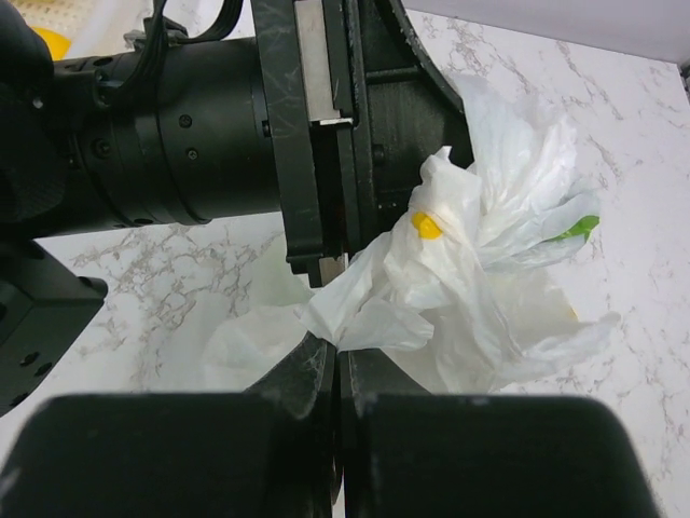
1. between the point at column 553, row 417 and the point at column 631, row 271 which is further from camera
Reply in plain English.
I'd go with the point at column 631, row 271.
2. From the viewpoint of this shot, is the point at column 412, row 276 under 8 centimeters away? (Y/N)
N.
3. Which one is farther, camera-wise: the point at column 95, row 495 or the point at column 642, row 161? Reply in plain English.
The point at column 642, row 161 is farther.
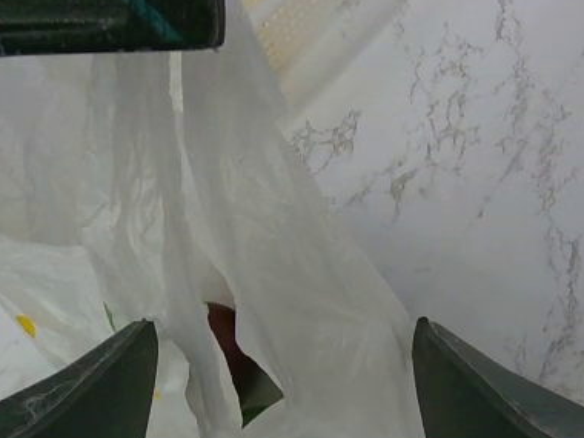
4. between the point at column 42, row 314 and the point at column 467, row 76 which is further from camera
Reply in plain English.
I'd go with the point at column 467, row 76.
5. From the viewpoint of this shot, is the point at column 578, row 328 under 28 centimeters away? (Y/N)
N.
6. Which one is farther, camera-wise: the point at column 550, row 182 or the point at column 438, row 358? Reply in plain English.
The point at column 550, row 182 is farther.
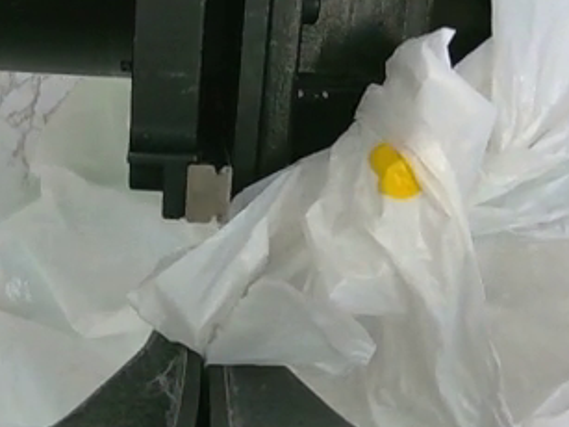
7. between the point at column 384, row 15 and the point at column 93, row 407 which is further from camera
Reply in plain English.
I'd go with the point at column 384, row 15.
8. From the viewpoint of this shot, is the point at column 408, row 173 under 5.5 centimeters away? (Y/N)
N.
